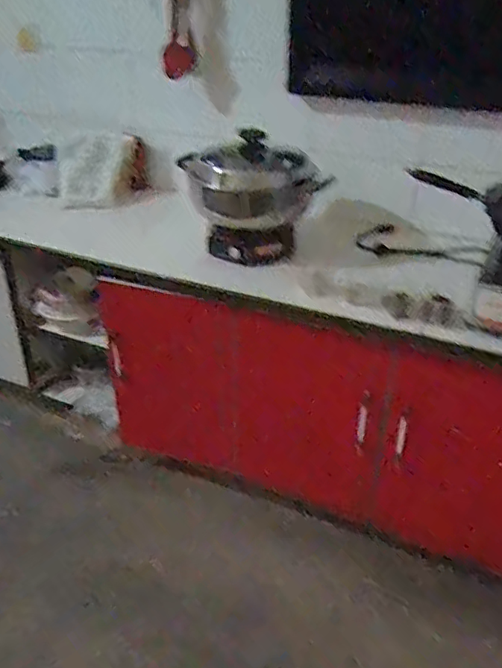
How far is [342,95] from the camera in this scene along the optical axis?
152.5cm

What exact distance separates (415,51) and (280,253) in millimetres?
616

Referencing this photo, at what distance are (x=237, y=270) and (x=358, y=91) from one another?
57.6 cm

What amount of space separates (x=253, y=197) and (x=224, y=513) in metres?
0.805

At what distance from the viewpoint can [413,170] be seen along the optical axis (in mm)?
1503

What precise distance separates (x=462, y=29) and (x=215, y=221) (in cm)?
77.0

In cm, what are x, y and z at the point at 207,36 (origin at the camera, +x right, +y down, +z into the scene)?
(-11.5, -79.1, 148.6)

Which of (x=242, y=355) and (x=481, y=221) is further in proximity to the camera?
(x=481, y=221)

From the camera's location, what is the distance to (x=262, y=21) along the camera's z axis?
1.434 m

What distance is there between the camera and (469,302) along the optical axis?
1.242 metres

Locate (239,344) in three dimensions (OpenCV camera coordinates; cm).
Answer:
(-2.5, 2.1, 126.9)

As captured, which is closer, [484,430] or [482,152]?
[484,430]

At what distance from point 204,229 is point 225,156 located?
0.205 meters

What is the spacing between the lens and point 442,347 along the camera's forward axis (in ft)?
4.268

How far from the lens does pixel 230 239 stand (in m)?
1.541

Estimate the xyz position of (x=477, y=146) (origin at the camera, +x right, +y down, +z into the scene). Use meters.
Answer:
(0.594, -0.493, 1.491)

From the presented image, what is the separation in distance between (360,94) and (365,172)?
0.671 feet

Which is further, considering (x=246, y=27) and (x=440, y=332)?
(x=246, y=27)

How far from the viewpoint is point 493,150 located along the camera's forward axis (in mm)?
1489

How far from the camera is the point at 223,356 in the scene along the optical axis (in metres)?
1.270

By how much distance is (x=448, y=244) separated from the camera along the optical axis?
156.1cm
